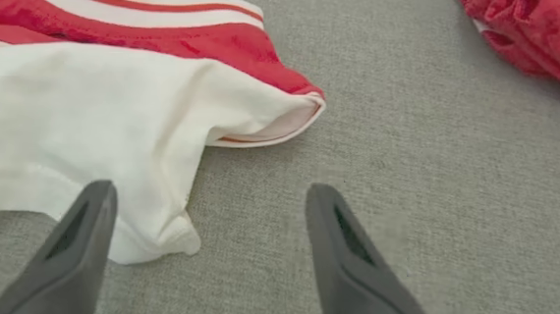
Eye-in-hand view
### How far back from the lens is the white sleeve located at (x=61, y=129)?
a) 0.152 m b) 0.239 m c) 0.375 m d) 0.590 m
a

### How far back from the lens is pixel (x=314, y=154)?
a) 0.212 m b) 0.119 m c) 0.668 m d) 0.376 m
a

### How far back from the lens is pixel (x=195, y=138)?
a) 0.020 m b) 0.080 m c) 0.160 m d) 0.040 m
c

